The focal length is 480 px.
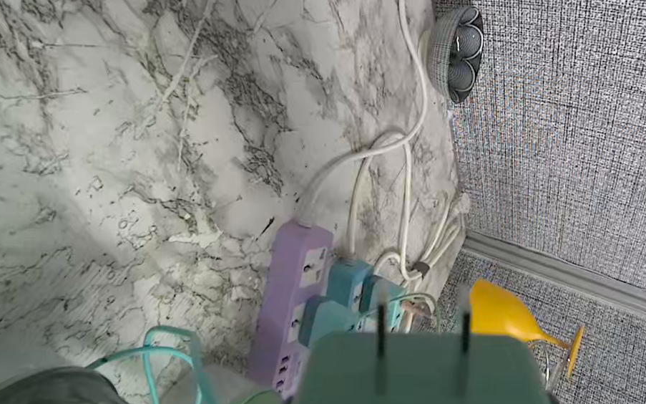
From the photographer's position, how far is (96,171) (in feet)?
0.989

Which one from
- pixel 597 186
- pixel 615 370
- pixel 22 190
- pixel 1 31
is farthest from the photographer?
pixel 615 370

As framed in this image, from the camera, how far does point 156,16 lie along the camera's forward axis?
0.976ft

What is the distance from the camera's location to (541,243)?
2.896 feet

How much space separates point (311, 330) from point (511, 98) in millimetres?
430

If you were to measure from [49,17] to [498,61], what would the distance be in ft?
1.782

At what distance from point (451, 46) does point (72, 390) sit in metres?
0.498

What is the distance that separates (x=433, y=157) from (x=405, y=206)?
100 millimetres

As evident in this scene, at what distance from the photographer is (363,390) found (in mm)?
77

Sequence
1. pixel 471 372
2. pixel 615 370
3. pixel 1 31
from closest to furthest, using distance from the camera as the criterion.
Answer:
pixel 471 372, pixel 1 31, pixel 615 370

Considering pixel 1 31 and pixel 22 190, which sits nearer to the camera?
pixel 1 31

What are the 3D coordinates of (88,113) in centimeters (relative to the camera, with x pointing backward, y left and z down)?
(-28.6, 12.5, -4.7)

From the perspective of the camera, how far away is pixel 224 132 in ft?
1.209

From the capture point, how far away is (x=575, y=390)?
798 mm

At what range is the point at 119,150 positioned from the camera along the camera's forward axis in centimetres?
30.9

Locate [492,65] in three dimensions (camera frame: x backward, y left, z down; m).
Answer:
(-0.641, -0.245, -0.183)

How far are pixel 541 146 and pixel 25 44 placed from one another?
66.0 cm

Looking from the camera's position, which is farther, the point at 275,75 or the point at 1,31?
the point at 275,75

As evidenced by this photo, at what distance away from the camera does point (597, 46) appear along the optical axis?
1.731 feet

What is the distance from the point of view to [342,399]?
0.076 meters

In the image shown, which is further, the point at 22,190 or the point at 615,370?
the point at 615,370

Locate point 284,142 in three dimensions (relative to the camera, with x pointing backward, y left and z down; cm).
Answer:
(-42.8, 2.9, -5.0)

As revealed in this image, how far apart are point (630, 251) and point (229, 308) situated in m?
0.685
